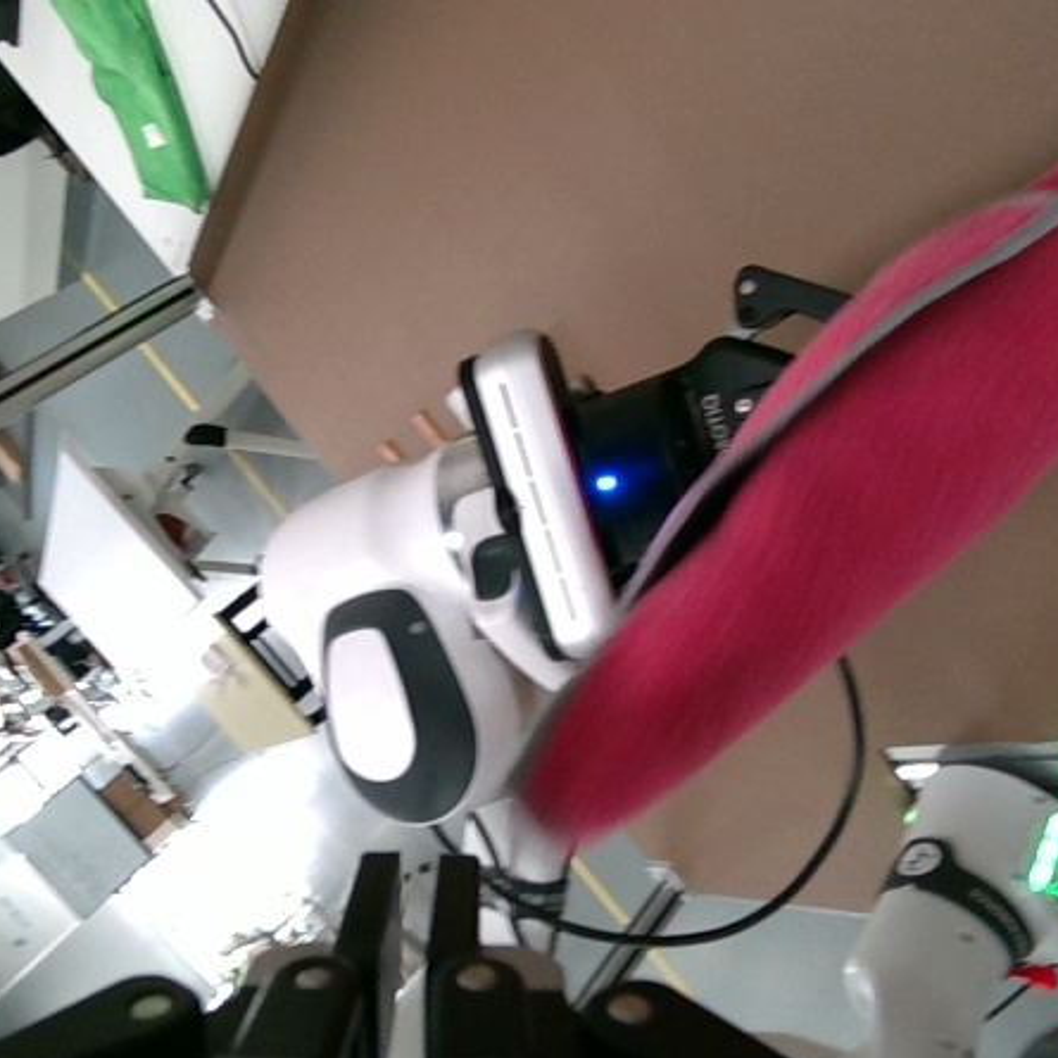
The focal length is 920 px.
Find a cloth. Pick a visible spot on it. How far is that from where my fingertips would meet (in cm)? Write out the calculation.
Where the fingertips would meet: pixel (421, 909), depth ≈ 16.4 cm
Cloth: pixel (990, 345), depth ≈ 28.3 cm
Forward = object depth - fingertip depth = 28.3 - 16.4 = 11.9 cm
Right of the fingertips ≈ 16.8 cm
Down from the fingertips ≈ -13.1 cm
Total distance = √(forward² + right² + down²) = √(11.9² + 16.8² + (-13.1)²) = 24.4 cm
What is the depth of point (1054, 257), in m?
0.30
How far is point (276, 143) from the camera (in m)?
0.98
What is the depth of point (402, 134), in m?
0.85
